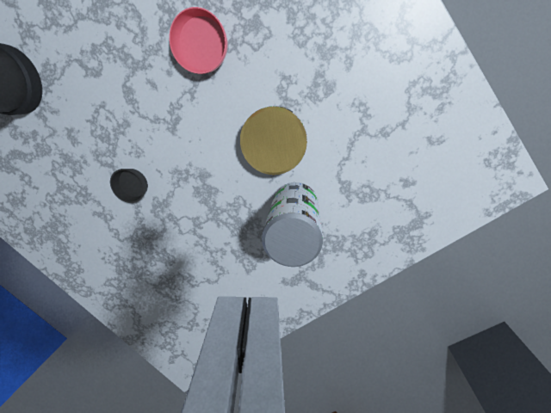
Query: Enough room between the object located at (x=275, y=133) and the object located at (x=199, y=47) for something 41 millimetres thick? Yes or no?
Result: yes
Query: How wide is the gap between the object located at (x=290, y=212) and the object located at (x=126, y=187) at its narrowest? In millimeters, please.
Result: 188 millimetres
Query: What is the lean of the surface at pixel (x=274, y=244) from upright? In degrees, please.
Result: 90 degrees
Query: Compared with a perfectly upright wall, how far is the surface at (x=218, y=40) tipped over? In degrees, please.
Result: 90 degrees
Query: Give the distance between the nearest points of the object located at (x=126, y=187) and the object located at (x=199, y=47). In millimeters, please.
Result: 162 millimetres
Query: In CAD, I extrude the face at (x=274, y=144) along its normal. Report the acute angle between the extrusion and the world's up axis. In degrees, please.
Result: 0 degrees
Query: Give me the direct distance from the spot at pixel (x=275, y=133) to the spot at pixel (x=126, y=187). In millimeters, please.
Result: 248 millimetres
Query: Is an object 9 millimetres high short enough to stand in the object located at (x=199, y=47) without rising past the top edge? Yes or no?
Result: yes
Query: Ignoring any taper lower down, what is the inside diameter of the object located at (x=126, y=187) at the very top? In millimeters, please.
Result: 48 millimetres
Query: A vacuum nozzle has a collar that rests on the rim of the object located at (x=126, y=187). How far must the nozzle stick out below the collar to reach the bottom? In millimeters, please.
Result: 14 millimetres
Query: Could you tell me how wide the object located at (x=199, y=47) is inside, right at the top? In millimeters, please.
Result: 66 millimetres
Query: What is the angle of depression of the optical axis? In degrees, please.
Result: 68 degrees
